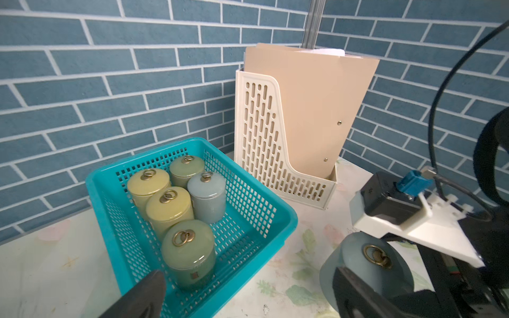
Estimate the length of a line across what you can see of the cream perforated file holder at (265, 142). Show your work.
Physical size ~ 33.9 cm
Edge pixels: (235, 94), (322, 208)
Size in pixels = sqrt((322 - 235)**2 + (208 - 94)**2) = 143 px
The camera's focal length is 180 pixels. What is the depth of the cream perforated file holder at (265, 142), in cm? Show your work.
Distance = focal length * physical size / size in pixels = 180 * 33.9 / 143 = 42.7 cm
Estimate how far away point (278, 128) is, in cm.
37.9
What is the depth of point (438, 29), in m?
0.427
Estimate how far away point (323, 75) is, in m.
0.325
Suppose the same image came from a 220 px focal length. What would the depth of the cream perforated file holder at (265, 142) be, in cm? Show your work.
Distance = focal length * physical size / size in pixels = 220 * 33.9 / 143 = 52.2 cm
